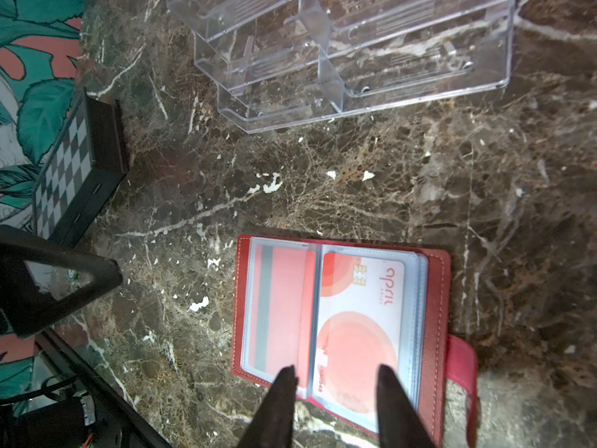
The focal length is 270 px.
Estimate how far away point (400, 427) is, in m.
0.065
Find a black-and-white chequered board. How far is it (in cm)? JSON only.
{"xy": [69, 167], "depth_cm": 37.7}
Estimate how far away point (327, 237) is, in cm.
18.9
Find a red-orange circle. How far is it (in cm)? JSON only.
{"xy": [353, 340], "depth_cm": 16.2}
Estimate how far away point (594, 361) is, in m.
0.114
